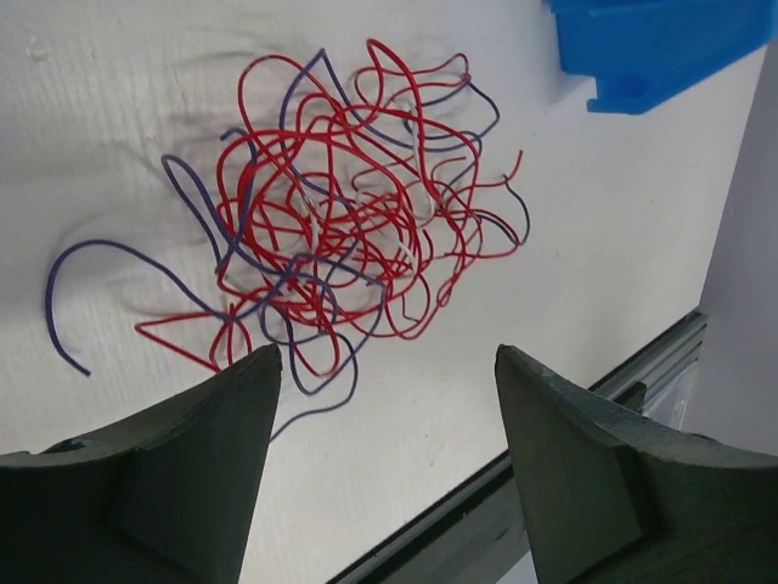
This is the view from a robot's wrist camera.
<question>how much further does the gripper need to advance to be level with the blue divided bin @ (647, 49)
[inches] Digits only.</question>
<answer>7.0</answer>
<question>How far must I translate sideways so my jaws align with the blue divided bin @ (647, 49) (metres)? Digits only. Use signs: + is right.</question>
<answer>+0.136</answer>
